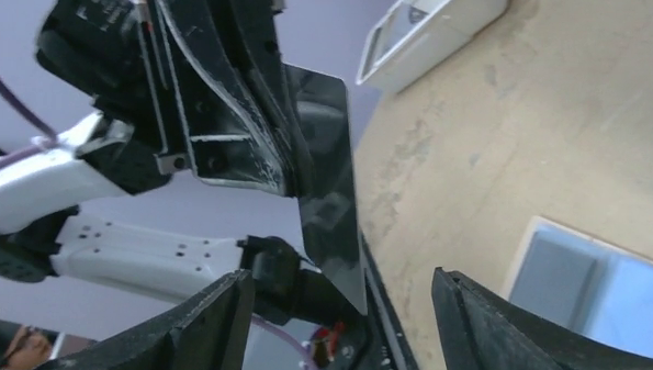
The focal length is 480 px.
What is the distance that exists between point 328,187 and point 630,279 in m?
0.194

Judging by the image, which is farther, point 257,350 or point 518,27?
point 257,350

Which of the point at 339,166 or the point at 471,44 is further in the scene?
the point at 471,44

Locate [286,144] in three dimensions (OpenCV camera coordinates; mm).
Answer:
(-16, -17, 202)

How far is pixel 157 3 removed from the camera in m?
0.232

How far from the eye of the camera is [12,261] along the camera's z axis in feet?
1.636

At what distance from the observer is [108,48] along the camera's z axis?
0.293 metres

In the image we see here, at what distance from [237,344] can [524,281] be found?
27.7 cm

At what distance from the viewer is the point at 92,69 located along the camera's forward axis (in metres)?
0.298

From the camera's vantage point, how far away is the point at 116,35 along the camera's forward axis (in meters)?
0.293

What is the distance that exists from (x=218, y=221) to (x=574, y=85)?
2.192 feet

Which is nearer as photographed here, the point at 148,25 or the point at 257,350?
the point at 148,25

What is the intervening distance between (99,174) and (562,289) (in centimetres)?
35.8

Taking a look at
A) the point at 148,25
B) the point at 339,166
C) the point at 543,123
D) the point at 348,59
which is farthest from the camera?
the point at 348,59

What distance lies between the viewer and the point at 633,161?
0.290 m

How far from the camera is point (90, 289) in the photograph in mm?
1097

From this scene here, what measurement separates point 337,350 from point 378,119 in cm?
35.6

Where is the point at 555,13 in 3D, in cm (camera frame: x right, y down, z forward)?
(20.7, -15.4, 41.2)

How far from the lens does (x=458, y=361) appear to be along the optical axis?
0.111 m

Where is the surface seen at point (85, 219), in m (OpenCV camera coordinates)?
(-0.265, 0.037, 0.536)

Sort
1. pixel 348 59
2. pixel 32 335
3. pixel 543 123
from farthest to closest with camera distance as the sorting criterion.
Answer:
1. pixel 32 335
2. pixel 348 59
3. pixel 543 123

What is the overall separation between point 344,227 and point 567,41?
0.305 m

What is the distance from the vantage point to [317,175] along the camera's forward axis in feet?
0.645
